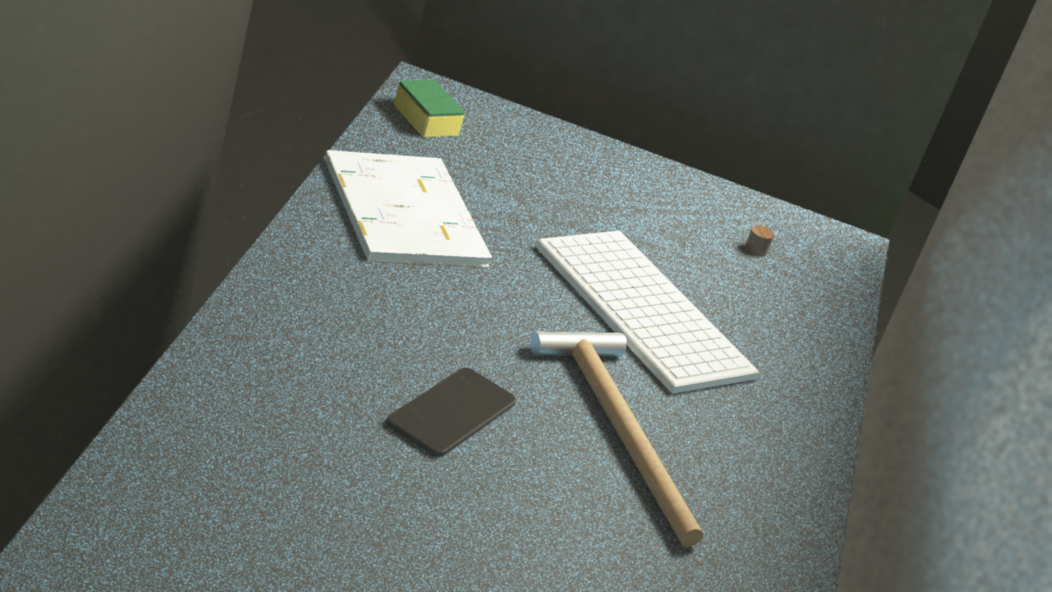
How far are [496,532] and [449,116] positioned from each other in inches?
31.39

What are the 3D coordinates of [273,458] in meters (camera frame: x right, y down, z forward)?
(-0.250, 0.160, 1.803)

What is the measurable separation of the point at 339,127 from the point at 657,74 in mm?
1776

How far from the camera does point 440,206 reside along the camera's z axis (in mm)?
2271

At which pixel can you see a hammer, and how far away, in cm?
(621, 418), 198.2 cm

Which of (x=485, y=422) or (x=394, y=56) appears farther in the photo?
(x=394, y=56)

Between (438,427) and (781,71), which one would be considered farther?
(781,71)

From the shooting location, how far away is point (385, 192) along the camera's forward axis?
2.26 m

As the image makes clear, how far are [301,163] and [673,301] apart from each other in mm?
2043

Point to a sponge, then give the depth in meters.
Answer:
(429, 108), 2.428 meters

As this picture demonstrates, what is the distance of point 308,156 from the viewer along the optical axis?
13.663 ft

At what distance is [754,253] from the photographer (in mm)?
2414

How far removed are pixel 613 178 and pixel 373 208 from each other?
408 millimetres

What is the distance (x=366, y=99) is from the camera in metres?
4.47

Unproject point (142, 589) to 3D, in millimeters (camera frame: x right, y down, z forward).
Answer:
(-338, 258, 1607)

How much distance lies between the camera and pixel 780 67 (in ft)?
8.57

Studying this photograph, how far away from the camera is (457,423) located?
1918mm

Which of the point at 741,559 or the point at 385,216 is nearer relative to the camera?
the point at 741,559

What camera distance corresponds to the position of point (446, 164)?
7.859ft
